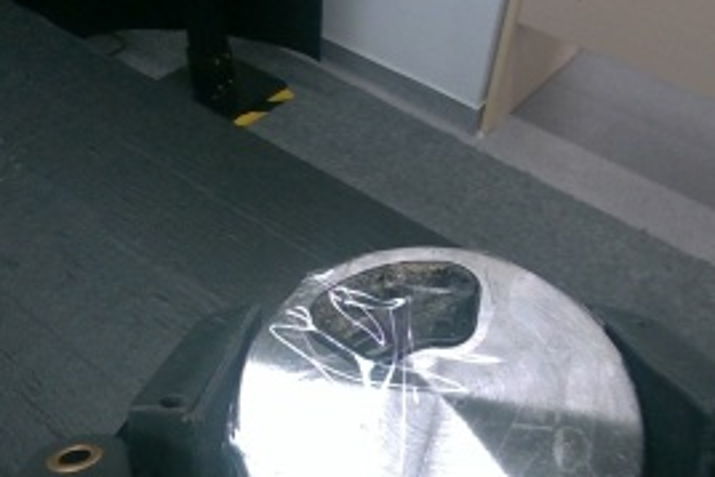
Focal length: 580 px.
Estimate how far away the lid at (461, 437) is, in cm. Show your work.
True size ≈ 5.8 cm
Edges: (228, 437), (641, 437)
Apparent size = 641 - 228 = 413 px
Distance from the camera = focal length * true size / apparent size = 580 * 5.8 / 413 = 8.1 cm
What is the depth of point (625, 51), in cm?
144.7
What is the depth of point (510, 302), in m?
0.095
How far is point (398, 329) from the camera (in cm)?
9.1
